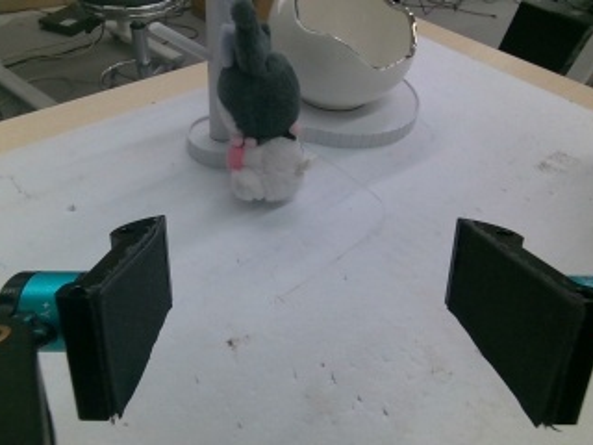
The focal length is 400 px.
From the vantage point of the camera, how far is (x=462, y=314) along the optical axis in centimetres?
10.1

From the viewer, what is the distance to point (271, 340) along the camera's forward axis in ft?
0.749

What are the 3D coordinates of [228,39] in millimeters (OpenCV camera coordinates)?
(-42, -112, 244)

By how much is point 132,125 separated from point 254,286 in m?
0.203

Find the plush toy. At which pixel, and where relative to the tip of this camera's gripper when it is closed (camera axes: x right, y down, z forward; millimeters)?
(262,125), offset (-25, -71, 149)

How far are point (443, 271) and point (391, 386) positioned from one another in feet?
0.315

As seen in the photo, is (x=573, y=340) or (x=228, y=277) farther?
(x=228, y=277)

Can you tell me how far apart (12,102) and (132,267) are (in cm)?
174.3

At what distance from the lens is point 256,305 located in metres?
0.243

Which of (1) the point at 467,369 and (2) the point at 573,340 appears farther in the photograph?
(1) the point at 467,369

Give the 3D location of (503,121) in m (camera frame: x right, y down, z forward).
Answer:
(0.216, -0.106, 0.436)

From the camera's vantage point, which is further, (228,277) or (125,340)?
(228,277)

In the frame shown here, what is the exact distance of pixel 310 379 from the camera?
0.216 meters

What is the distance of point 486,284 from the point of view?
0.092 metres

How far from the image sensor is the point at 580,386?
7.2 centimetres

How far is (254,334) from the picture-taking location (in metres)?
0.229

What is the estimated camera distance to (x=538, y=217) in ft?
1.096

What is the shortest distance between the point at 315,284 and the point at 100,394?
0.196 metres
